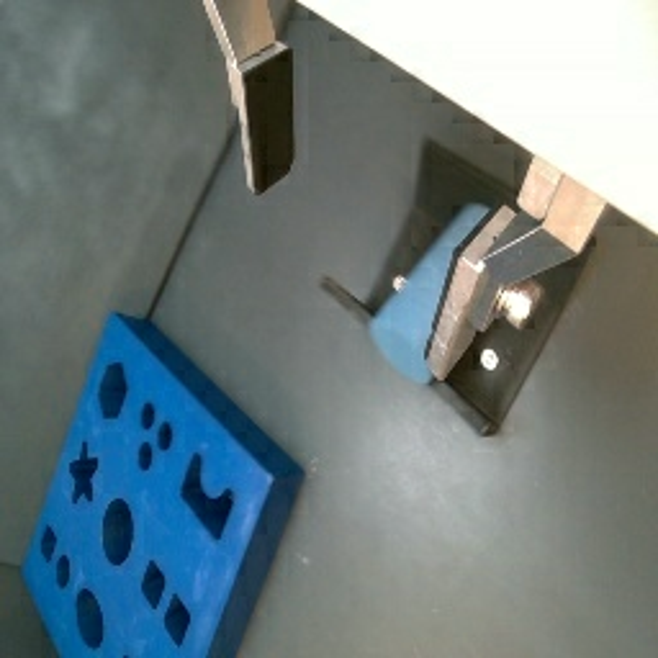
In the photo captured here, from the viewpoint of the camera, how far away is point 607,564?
0.778 feet

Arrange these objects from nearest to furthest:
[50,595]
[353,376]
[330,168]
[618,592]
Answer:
[618,592] < [353,376] < [330,168] < [50,595]

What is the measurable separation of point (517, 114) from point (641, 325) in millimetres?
239

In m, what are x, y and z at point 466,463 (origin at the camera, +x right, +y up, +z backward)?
(0.101, -0.069, -0.280)

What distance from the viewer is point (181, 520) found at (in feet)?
1.068

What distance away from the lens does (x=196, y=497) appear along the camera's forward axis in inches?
13.28

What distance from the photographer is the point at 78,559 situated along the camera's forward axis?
0.376 m

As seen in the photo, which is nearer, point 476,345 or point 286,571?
point 476,345

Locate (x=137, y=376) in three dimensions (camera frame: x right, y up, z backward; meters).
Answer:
(-0.170, -0.031, -0.370)

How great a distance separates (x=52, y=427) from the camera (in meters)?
0.443

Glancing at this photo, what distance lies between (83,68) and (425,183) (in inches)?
12.75

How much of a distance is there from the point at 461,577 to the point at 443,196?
20.0 cm

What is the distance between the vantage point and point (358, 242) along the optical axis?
1.113 feet

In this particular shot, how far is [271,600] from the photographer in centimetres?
33.5

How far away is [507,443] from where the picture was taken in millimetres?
270

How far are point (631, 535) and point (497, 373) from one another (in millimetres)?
100

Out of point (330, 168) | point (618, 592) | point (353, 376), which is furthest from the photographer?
point (330, 168)

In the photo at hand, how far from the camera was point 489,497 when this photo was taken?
0.270 m

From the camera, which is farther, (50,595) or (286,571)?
(50,595)

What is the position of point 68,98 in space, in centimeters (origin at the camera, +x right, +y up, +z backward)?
(-23.8, 16.4, -37.4)

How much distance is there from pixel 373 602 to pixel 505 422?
0.451 ft

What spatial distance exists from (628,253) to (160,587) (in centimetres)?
40.2

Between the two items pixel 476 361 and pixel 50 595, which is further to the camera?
pixel 50 595
